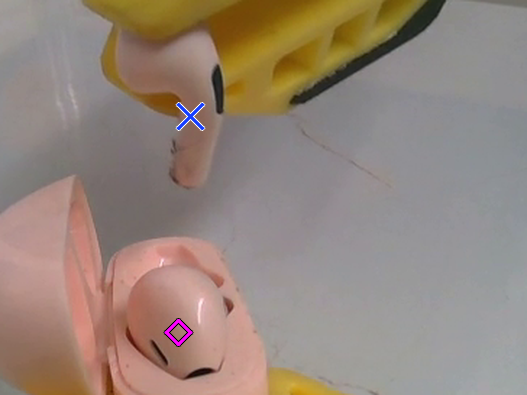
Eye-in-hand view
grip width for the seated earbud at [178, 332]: 0.013 m.
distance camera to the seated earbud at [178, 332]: 0.069 m.
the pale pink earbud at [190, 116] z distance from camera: 0.082 m.
